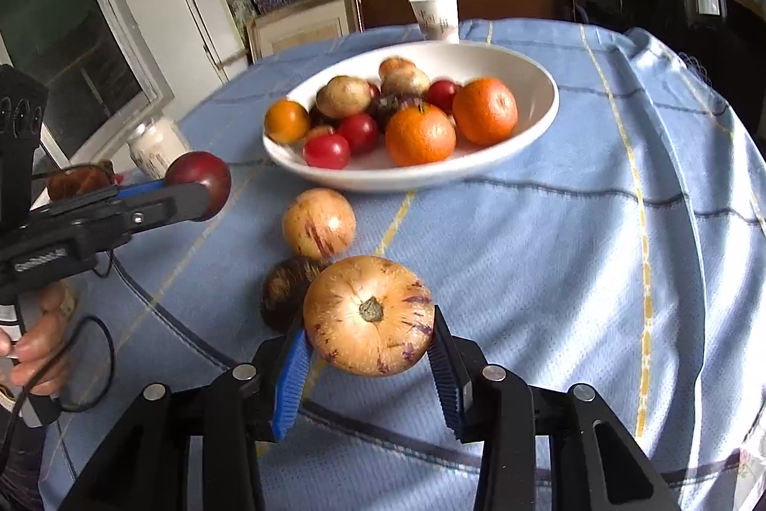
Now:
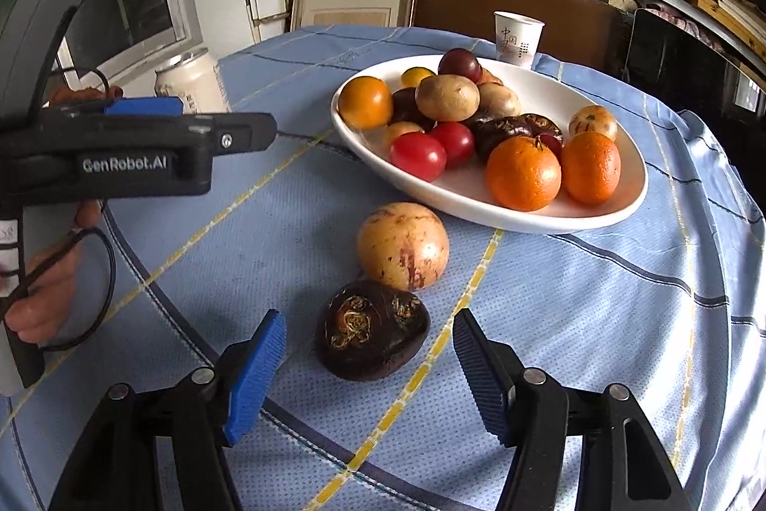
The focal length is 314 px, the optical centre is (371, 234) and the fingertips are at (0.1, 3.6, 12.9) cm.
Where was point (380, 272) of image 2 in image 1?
[297, 248]
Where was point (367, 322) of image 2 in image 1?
[287, 285]
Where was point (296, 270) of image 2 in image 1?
[252, 265]
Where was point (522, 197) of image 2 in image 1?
[414, 157]
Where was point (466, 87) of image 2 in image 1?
[351, 84]
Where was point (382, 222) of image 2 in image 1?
[291, 209]
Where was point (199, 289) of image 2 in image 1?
[187, 298]
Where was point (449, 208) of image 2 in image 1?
[357, 185]
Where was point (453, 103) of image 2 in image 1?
[344, 101]
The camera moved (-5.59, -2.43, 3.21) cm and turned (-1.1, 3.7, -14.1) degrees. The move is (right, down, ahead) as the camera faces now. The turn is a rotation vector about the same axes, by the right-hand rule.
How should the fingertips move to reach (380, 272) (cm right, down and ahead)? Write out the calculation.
Match in image 1: (297, 248)
Lens distortion: small
Without the rotation = (297, 248) rotated by (1.1, -3.7, 14.1) degrees = (275, 221)
Parallax in x = 275 - 380 = -105 px
Pixels from centre = 275 - 371 = -96 px
Depth = (focal length × move right - pixels from centre × move ahead) / parallax = (314 × (-5.59) - (-96) × 3.21) / (-105) = (-1755.26 - (-308.16)) / (-105) = -1447.1 / (-105) = 13.8 cm
Right of the camera = (x - centre x) × depth / focal length = (380 - 371) × 13.8 / 314 = 0.4 cm
Down from the camera = (y - centre y) × depth / focal length = (272 - 234) × 13.8 / 314 = 1.7 cm
From the fingertips = (right, down, depth) - fingertips = (0.4, 1.7, 13.8) - (0.1, 3.6, 12.9) = (0.3, -1.9, 0.9) cm
Between the fingers? maybe
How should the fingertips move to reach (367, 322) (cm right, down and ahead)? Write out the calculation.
Match in image 1: (287, 285)
Lens distortion: small
Without the rotation = (287, 285) rotated by (1.1, -3.7, 14.1) degrees = (256, 255)
Parallax in x = 256 - 367 = -111 px
Pixels from centre = 256 - 371 = -115 px
Depth = (focal length × move right - pixels from centre × move ahead) / parallax = (314 × (-5.59) - (-115) × 3.21) / (-111) = (-1755.26 - (-369.15)) / (-111) = -1386.11 / (-111) = 12.5 cm
Right of the camera = (x - centre x) × depth / focal length = (367 - 371) × 12.5 / 314 = -0.2 cm
Down from the camera = (y - centre y) × depth / focal length = (322 - 234) × 12.5 / 314 = 3.5 cm
From the fingertips = (right, down, depth) - fingertips = (-0.2, 3.5, 12.5) - (0.1, 3.6, 12.9) = (-0.3, -0.1, -0.4) cm
Between the fingers? yes
